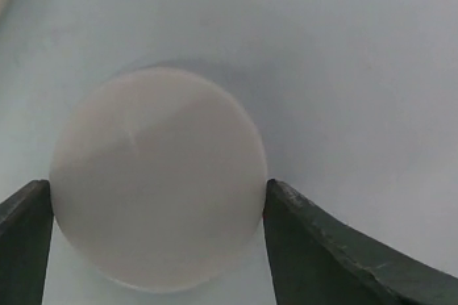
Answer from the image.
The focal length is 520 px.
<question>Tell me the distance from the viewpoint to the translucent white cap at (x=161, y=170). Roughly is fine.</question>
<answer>140 mm</answer>
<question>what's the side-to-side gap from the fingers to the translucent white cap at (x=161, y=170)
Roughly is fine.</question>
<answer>right: 1 mm</answer>
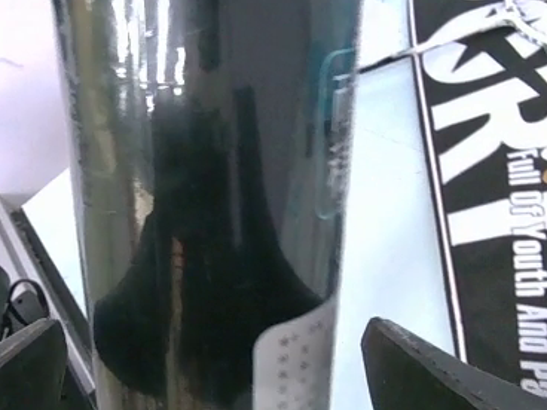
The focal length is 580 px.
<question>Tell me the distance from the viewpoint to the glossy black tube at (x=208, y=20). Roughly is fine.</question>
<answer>84 mm</answer>
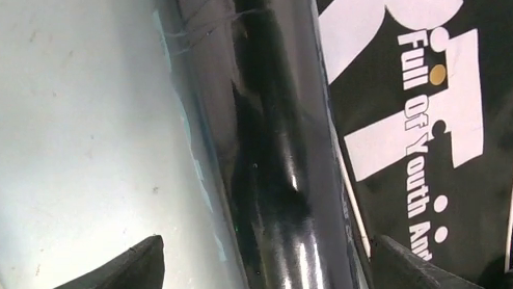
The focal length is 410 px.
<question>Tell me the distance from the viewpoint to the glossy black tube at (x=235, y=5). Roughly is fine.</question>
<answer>142 mm</answer>
